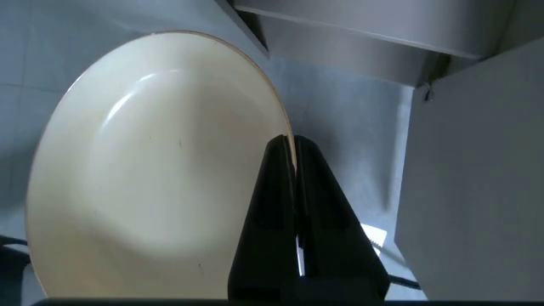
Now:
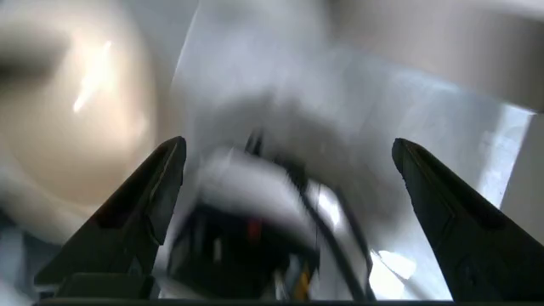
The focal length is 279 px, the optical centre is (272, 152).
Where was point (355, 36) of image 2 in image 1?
[284, 47]
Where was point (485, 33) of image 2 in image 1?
[374, 34]
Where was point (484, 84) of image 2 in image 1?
[380, 71]
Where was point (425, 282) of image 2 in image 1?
[374, 229]
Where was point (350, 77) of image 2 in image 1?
[289, 78]
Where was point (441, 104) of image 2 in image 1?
[358, 89]
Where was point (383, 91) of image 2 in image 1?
[316, 85]
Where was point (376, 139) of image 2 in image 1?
[317, 124]
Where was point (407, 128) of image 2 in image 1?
[339, 111]
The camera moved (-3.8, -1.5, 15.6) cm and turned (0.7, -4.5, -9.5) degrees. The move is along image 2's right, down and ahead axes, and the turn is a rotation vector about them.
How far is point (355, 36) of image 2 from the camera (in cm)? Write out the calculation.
Same point in image 1: (284, 47)
Lens distortion: small
Without the rotation = (284, 47) rotated by (-0.7, 4.5, 9.5) degrees = (323, 55)
Shift in x = 323 - 355 = -32 px
Pixels from centre = 323 - 272 = 51 px
Depth = (focal length · move right - pixels from centre · move ahead) / shift = (279 · (-3.8) - 51 · 15.6) / (-32) = (-1060.2 - 795.6) / (-32) = -1855.8 / (-32) = 58.0 cm
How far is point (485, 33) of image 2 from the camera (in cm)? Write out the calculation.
Same point in image 1: (374, 34)
Lens distortion: small
Without the rotation = (374, 34) rotated by (-0.7, 4.5, 9.5) degrees = (418, 55)
Shift in x = 418 - 485 = -67 px
Pixels from centre = 418 - 272 = 146 px
Depth = (focal length · move right - pixels from centre · move ahead) / shift = (279 · (-3.8) - 146 · 15.6) / (-67) = (-1060.2 - 2277.6) / (-67) = -3337.8 / (-67) = 49.8 cm
